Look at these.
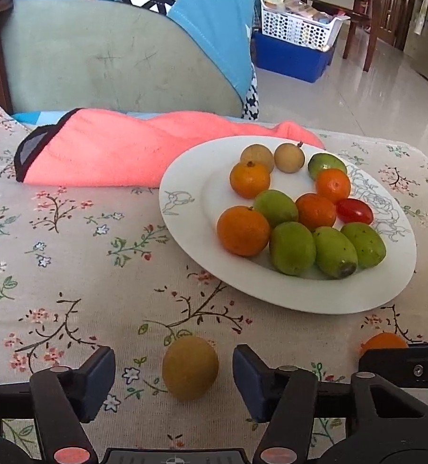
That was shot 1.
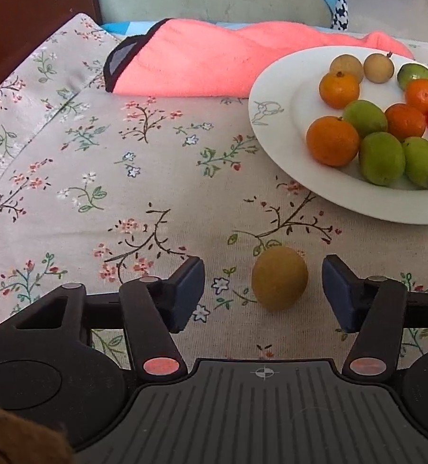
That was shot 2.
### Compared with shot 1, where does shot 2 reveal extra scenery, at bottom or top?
bottom

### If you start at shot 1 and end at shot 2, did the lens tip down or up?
down

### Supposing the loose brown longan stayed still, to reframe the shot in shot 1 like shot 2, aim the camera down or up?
down

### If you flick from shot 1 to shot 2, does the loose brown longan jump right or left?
right

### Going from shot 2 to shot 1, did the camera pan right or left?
right

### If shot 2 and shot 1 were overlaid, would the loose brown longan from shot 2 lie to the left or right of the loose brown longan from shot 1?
right

